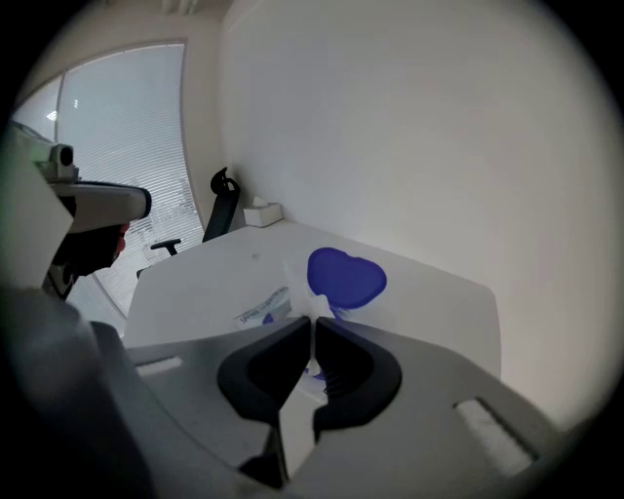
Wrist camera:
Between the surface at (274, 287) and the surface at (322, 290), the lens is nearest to the surface at (322, 290).
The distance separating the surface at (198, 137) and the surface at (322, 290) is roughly 1.39 meters.
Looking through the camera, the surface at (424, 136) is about 0.20 meters away.
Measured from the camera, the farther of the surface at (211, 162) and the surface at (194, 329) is the surface at (211, 162).
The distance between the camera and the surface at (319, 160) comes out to 0.39 meters.
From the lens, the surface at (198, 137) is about 0.79 meters away.
